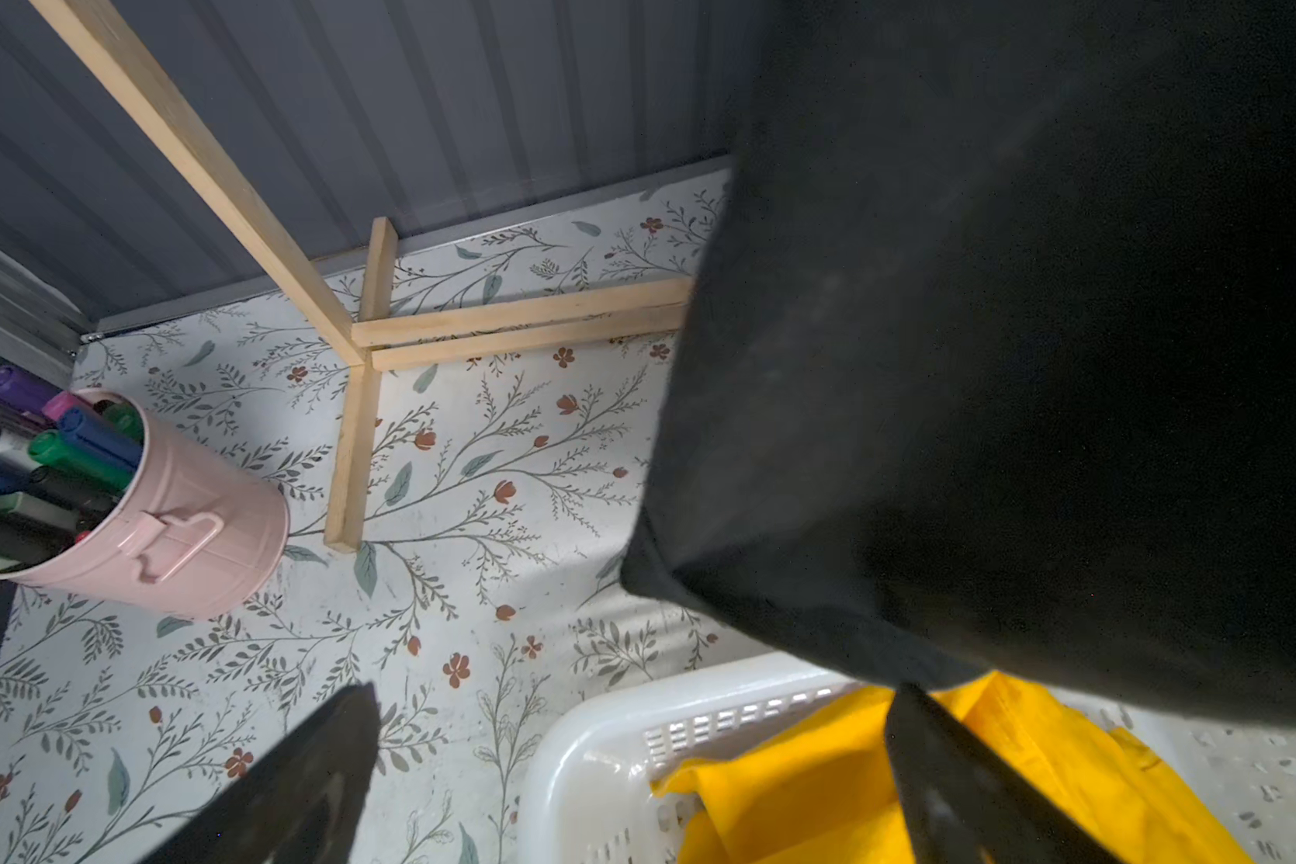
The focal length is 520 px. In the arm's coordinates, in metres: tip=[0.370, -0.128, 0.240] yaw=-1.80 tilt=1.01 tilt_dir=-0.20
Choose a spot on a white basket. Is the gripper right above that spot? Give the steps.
White basket: at (606, 739)
Spot straight below the gripper: (642, 728)
Error right in the image ≈ -0.013 m
Error up in the image ≈ -0.004 m
Image right, in the arm's axes = (cos(yaw), sin(yaw)) = (cos(-1.80), sin(-1.80)) = (-0.227, -0.974)
Image up, in the arm's axes = (-sin(yaw), cos(yaw)) = (0.974, -0.227)
Move = error right · image right + error up · image up = -0.013 · (-0.227, -0.974) + (-0.004) · (0.974, -0.227) = (-0.001, 0.014) m
New position = tip + move = (0.370, -0.128) + (-0.001, 0.014) = (0.369, -0.114) m
Distance to move = √((-0.001)² + 0.014²) = 0.014 m
Lined up (within 0.02 m)? 0.014 < 0.02, so yes
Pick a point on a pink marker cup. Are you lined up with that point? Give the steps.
Pink marker cup: at (187, 531)
Spot straight below the gripper: (642, 728)
Error right in the image ≈ -0.238 m
Error up in the image ≈ 0.085 m
Image right, in the arm's axes = (cos(yaw), sin(yaw)) = (cos(-1.80), sin(-1.80)) = (-0.227, -0.974)
Image up, in the arm's axes = (-sin(yaw), cos(yaw)) = (0.974, -0.227)
Move = error right · image right + error up · image up = -0.238 · (-0.227, -0.974) + 0.085 · (0.974, -0.227) = (0.137, 0.213) m
New position = tip + move = (0.370, -0.128) + (0.137, 0.213) = (0.507, 0.085) m
Distance to move = √(0.137² + 0.213²) = 0.253 m
Lined up (within 0.02 m)? 0.253 ≥ 0.02, so no
